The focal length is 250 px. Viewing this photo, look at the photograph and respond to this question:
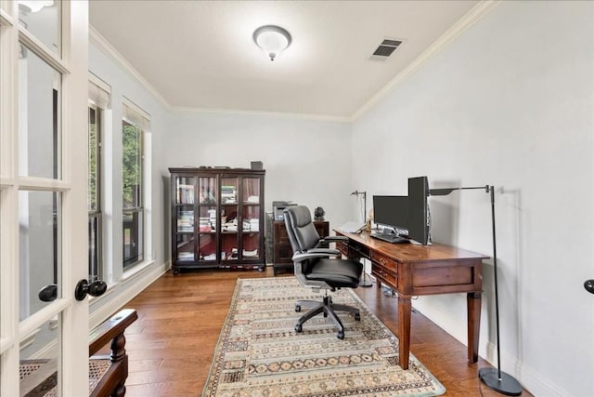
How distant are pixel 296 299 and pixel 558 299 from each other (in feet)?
6.69

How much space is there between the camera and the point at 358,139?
4.11 metres

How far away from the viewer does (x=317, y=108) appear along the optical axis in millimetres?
3914

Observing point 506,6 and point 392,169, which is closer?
point 506,6

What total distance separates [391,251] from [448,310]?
0.84 m

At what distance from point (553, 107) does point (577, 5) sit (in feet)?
1.61

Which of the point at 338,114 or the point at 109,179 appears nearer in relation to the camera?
the point at 109,179

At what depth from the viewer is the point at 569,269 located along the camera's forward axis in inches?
51.6

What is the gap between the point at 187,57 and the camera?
2.51 m

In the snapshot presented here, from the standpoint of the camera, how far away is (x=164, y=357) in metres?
1.79

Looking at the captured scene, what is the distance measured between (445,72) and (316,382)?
8.41 ft

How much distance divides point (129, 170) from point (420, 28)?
331 cm

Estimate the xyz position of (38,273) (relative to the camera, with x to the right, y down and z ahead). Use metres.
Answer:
(-0.71, 0.21, 0.69)

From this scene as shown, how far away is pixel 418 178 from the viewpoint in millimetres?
2057

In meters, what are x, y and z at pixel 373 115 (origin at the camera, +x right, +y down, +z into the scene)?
(1.07, -1.16, 3.55)

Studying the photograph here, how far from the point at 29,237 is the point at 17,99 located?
0.34 m

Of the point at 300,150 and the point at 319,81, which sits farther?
the point at 300,150

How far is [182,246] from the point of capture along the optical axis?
3.70 metres

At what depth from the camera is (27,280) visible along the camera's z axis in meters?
0.61

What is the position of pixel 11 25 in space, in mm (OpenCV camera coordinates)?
(-584, -353, 520)

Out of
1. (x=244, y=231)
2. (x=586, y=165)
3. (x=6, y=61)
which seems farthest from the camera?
(x=244, y=231)

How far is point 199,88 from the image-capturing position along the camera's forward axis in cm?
325

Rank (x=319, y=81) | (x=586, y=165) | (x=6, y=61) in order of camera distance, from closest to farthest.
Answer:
(x=6, y=61), (x=586, y=165), (x=319, y=81)
